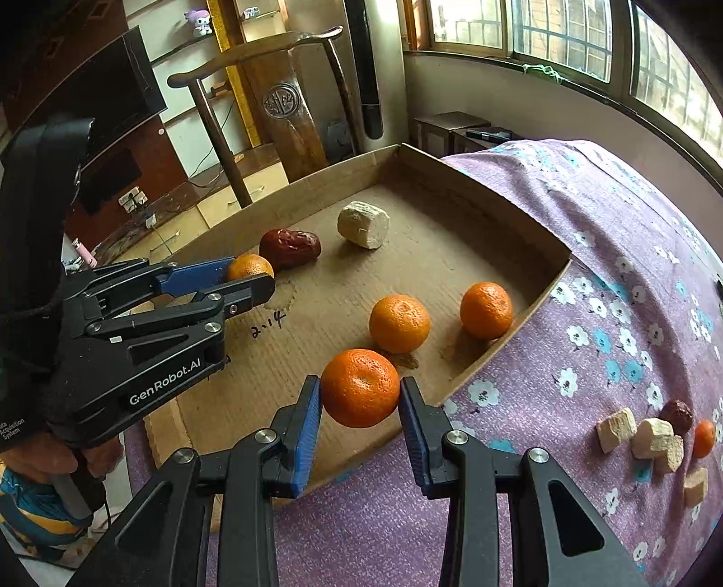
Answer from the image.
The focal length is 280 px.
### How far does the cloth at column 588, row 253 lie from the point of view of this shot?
About 0.203 m from the camera.

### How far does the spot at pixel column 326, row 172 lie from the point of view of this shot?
About 0.236 m from the camera.

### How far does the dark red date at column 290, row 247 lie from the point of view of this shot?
About 0.198 m from the camera.

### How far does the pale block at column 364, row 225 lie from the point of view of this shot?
About 0.191 m from the camera.

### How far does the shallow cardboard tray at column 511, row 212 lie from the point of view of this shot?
About 0.190 m from the camera.

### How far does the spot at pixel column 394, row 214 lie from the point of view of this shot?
About 0.241 m from the camera.

